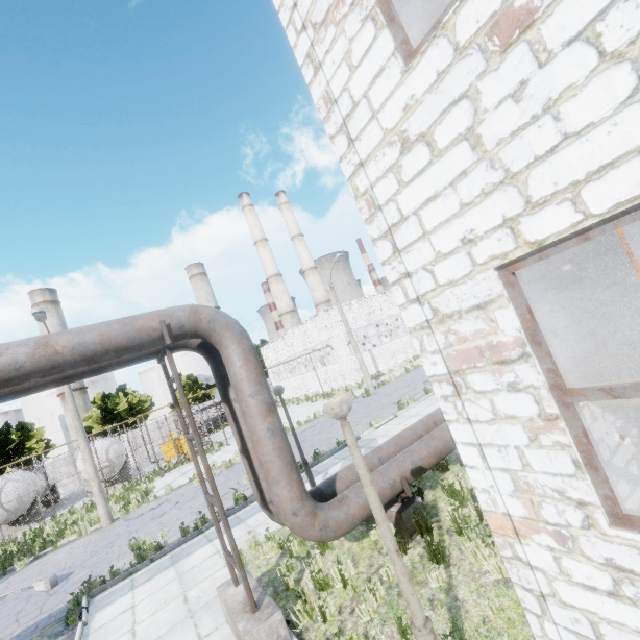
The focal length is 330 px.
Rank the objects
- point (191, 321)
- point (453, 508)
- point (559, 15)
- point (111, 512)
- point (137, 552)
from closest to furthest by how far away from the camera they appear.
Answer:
point (559, 15), point (191, 321), point (453, 508), point (137, 552), point (111, 512)

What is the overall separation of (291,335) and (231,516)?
28017mm

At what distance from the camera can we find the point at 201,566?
8169 millimetres

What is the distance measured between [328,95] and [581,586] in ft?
17.0

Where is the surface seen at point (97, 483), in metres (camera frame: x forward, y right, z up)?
(15.71, -10.56, -7.76)

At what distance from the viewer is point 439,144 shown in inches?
111

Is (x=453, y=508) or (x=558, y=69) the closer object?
(x=558, y=69)

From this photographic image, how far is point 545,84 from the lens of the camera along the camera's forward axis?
2.15 meters

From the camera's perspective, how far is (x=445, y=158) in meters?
2.80

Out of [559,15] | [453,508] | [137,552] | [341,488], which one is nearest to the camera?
[559,15]

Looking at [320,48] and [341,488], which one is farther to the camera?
[341,488]

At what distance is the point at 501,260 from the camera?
2.63 meters

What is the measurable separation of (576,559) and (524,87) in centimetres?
363

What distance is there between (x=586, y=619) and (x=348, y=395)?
2703 mm

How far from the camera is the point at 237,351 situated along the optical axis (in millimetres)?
5560

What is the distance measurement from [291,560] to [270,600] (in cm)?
215

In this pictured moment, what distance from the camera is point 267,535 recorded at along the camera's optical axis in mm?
7893

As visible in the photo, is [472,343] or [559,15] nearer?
[559,15]

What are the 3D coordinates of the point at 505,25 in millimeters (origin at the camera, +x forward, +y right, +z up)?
(2248, 1232, 1957)

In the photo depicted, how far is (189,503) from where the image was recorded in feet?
45.8

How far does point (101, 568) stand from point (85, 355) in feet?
33.6

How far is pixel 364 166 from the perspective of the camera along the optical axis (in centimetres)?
353

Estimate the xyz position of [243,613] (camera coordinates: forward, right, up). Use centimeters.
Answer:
(493, -115, -440)
